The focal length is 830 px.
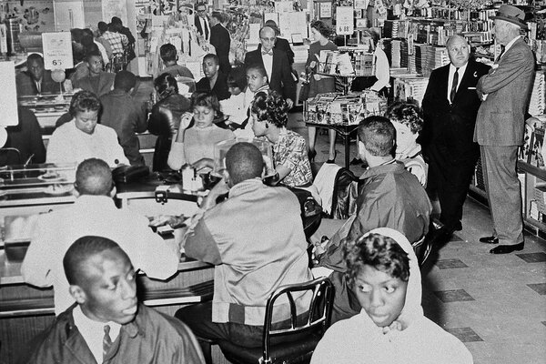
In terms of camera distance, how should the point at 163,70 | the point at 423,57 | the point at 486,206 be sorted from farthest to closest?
the point at 423,57 → the point at 486,206 → the point at 163,70

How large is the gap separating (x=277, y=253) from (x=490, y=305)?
8.33ft

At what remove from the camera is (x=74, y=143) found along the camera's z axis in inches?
170

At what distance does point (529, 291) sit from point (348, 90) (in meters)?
4.78

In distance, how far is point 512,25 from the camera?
6547 millimetres

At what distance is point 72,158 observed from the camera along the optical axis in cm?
425

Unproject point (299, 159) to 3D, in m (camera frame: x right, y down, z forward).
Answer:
(0.18, -0.15, 5.59)

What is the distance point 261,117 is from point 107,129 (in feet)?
4.48

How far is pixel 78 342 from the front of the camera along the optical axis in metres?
2.64

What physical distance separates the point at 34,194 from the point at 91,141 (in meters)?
0.44

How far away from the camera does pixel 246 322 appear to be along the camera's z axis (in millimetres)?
3686

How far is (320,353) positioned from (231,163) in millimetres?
1330

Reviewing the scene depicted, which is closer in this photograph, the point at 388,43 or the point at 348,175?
the point at 348,175

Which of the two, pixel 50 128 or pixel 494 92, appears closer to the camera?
pixel 50 128

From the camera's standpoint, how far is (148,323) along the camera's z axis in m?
2.70

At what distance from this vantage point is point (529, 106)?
732cm

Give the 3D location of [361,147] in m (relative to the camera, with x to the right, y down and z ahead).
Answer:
(0.49, -0.19, 4.57)

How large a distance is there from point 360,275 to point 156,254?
4.27 ft

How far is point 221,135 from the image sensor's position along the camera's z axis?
5504 millimetres

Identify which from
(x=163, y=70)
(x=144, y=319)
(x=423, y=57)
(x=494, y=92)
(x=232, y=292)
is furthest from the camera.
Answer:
(x=423, y=57)

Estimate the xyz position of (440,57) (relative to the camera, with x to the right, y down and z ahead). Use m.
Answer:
(1.82, -1.35, 8.98)

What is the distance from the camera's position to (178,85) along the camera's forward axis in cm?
564
